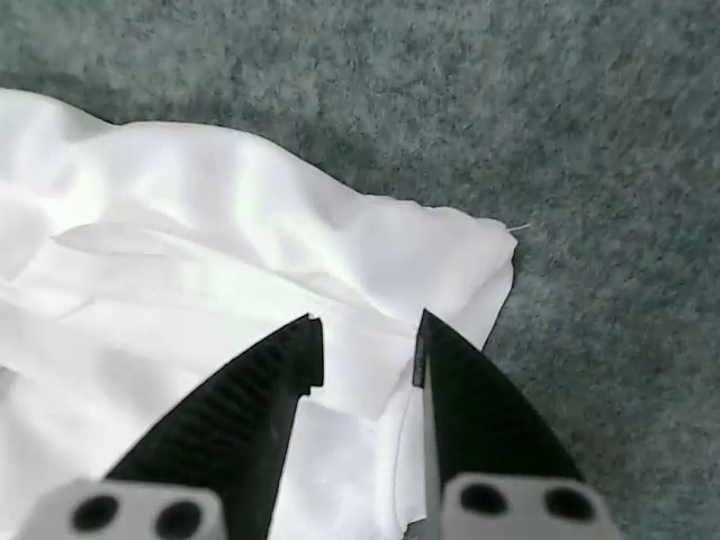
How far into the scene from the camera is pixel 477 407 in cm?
9.5

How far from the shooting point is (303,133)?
0.501ft

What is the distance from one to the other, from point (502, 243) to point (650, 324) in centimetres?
6.5

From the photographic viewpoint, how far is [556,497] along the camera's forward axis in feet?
0.244

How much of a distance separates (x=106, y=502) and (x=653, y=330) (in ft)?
0.571

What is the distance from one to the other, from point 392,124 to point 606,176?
67mm

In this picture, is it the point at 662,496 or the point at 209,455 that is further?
the point at 662,496

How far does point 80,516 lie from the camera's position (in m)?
0.071

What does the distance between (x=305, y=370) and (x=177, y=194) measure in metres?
0.065

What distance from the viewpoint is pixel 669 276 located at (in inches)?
6.65

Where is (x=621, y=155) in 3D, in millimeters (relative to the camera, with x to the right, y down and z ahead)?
(80, -32, 153)

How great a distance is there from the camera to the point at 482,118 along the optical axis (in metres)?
0.149

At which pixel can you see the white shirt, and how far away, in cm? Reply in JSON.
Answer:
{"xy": [226, 225], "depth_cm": 15.0}

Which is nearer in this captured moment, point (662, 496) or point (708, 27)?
point (708, 27)

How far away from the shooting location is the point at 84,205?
0.502 feet

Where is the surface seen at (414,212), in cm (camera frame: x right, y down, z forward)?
(1.9, -1.6, 15.5)

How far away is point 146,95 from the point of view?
150mm
